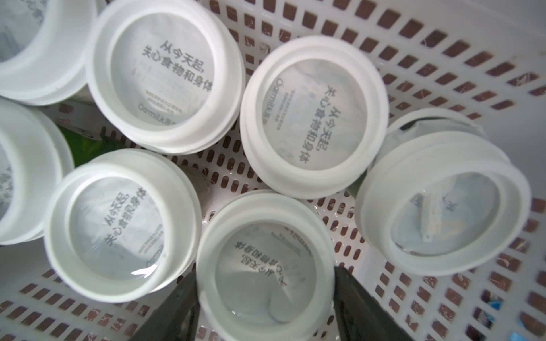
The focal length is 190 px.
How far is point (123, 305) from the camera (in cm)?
16.1
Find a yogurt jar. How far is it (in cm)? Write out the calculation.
Pixel: (165, 70)
Edges: (87, 77), (244, 77)
Apparent size = 244 - 87 = 157 px
True size ≈ 7.0 cm
Distance from the camera = focal length · true size / apparent size = 190 · 7.0 / 157 = 8.5 cm
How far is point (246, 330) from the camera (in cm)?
9.2
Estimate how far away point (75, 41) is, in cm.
8.7
